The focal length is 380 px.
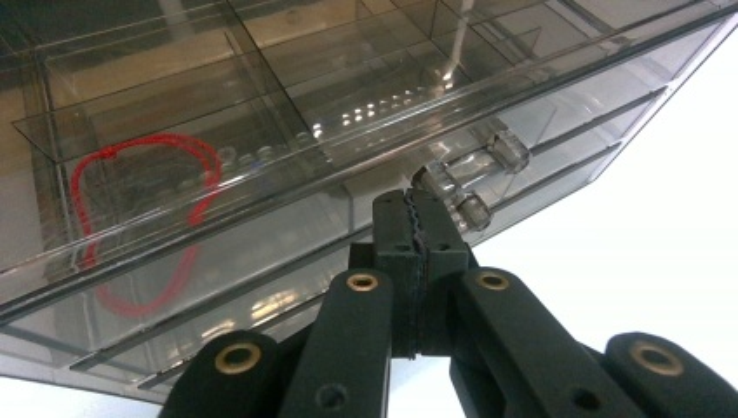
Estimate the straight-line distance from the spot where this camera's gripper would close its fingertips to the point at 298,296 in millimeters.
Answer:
39

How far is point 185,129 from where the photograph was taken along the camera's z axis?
0.218 metres

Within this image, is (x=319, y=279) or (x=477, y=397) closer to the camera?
(x=477, y=397)

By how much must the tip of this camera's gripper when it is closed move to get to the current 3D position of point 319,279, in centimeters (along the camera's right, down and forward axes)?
(-2.5, 1.5, 0.7)

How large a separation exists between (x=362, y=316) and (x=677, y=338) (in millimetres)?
181

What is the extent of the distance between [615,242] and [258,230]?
0.184 meters

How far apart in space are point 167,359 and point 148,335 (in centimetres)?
1.6

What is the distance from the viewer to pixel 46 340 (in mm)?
77

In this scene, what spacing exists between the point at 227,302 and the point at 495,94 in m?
0.094

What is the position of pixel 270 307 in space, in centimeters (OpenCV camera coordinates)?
(-3.1, 3.1, 11.9)

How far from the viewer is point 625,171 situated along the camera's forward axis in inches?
8.53

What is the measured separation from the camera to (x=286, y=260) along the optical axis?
0.110 m

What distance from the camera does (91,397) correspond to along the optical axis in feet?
0.489

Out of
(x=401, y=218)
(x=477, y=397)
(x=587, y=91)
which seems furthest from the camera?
(x=587, y=91)

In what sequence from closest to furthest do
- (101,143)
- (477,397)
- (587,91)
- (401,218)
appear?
1. (477,397)
2. (401,218)
3. (587,91)
4. (101,143)

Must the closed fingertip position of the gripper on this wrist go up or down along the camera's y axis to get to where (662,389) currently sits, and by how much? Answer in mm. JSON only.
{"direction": "down", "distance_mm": 17}

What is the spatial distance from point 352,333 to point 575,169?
0.158 m

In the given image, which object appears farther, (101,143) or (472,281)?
(101,143)

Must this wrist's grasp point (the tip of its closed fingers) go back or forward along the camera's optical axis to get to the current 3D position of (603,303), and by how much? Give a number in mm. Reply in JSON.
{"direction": "forward", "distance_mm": 63}

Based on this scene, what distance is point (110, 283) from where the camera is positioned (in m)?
0.076

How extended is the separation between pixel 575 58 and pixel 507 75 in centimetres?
2.2

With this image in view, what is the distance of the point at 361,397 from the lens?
0.157 feet

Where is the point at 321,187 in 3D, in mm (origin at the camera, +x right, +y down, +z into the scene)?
(-11, -5, 85)

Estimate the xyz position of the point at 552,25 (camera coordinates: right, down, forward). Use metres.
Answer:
(0.091, -0.092, 0.187)

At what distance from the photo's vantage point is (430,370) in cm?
15.9

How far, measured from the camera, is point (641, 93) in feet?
0.472

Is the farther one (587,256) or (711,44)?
(587,256)
